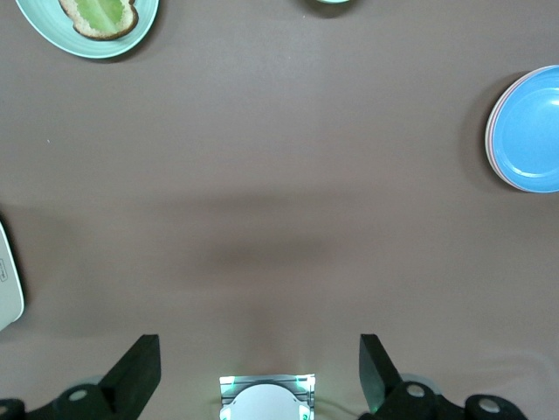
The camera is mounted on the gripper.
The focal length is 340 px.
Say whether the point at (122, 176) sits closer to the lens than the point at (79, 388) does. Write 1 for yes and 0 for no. 0
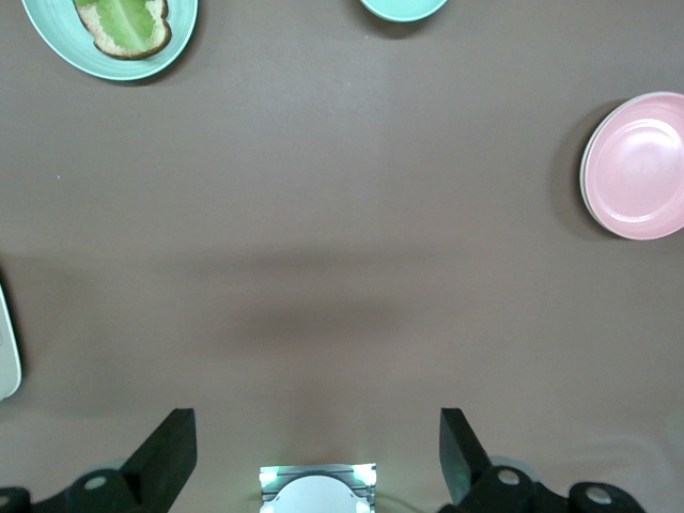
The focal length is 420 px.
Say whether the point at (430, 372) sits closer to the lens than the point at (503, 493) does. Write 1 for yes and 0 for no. 0
